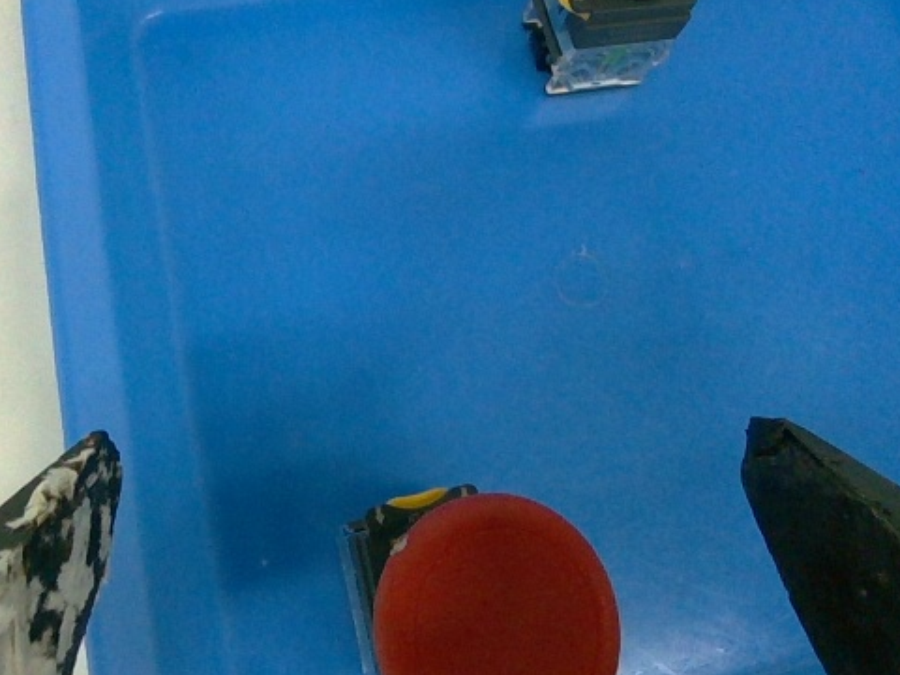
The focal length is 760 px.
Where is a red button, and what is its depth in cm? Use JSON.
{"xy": [492, 610], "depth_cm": 11.3}
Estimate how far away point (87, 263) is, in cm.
17.0
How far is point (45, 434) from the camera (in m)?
0.186
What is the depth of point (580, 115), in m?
0.232
